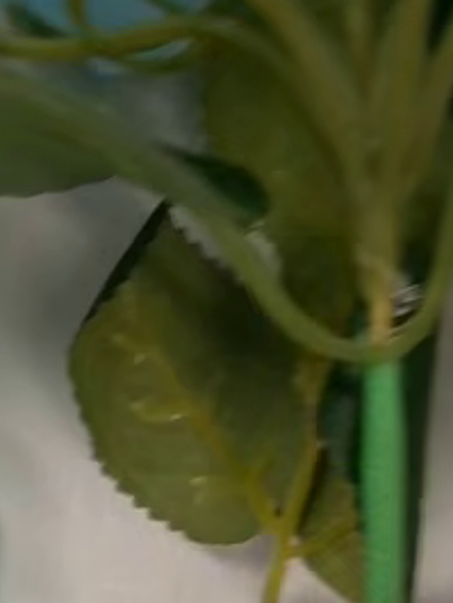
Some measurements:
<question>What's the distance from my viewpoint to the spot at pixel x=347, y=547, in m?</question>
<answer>0.11 meters, roughly.</answer>
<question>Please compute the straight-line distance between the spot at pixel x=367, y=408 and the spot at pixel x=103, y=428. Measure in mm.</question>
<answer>Roughly 39 millimeters.</answer>
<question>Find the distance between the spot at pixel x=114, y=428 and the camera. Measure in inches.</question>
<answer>That's 5 inches.</answer>
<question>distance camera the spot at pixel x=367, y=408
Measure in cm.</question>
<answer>Maybe 10 centimeters.</answer>
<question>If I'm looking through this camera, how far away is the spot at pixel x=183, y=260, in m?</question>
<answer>The depth is 0.12 meters.</answer>
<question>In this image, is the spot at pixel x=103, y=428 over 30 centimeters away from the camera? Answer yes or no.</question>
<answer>No.</answer>
